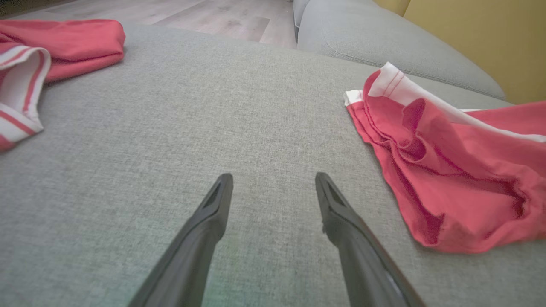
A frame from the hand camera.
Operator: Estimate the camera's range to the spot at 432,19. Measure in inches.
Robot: 39.3 in, roughly.
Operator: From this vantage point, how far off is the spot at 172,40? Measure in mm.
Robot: Looks like 268 mm.
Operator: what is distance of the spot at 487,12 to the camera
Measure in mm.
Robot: That's 697 mm.
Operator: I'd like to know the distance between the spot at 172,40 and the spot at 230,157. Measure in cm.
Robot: That's roughly 22.7 cm.
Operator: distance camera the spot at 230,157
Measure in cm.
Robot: Estimated at 13.9 cm.
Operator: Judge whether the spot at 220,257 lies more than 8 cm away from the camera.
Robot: yes
